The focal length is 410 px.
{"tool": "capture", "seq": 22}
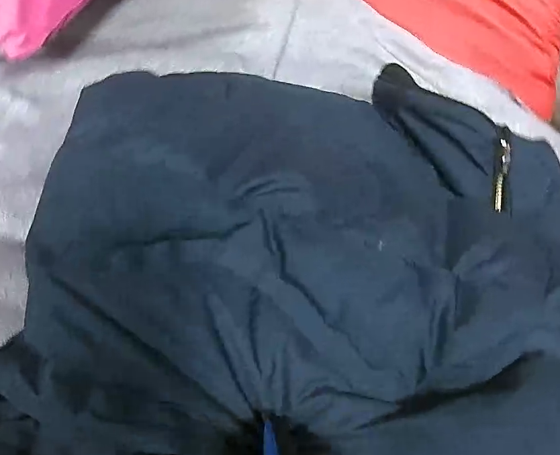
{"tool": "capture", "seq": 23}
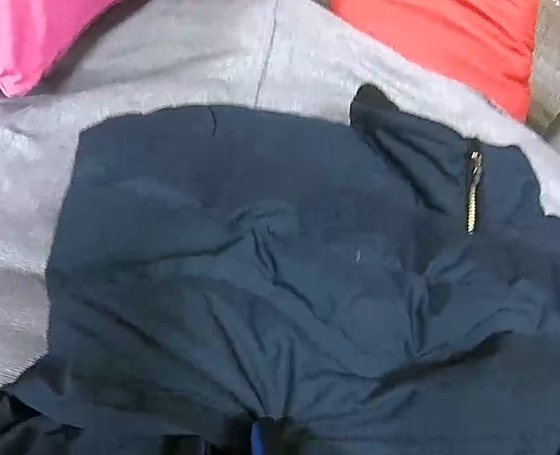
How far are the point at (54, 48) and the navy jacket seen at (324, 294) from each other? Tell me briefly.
Approximately 26 cm.

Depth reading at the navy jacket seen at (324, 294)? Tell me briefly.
15 cm from the camera.

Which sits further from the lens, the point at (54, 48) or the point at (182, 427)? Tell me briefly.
It's the point at (54, 48).

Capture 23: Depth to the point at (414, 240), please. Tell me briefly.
About 19 cm.

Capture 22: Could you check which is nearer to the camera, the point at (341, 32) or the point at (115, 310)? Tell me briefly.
Should be the point at (115, 310).

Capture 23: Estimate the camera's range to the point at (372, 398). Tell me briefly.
Roughly 13 cm.

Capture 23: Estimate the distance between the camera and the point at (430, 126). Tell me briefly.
Maybe 26 cm.

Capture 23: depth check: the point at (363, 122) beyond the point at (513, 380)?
yes

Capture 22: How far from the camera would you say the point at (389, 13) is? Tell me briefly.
Estimated at 56 cm.

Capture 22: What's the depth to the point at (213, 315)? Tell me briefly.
I'd say 11 cm.

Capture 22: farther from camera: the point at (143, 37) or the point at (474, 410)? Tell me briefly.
the point at (143, 37)

